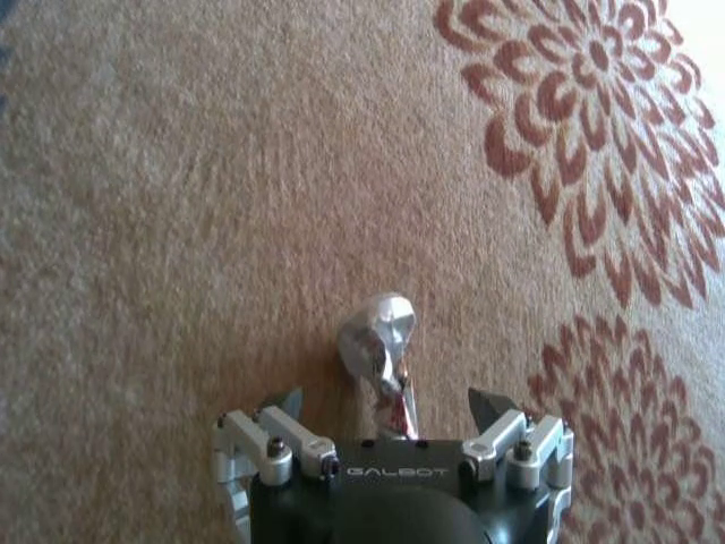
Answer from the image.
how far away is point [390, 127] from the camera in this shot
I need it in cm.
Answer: Maybe 33.6 cm.
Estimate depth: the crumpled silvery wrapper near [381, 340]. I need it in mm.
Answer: Approximately 224 mm.
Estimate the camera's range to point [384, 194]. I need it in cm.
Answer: 31.6 cm or so.
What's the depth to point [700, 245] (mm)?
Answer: Maybe 503 mm.
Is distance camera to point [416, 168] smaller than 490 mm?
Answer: yes
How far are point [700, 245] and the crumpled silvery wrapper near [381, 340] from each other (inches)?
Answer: Around 21.0 in.
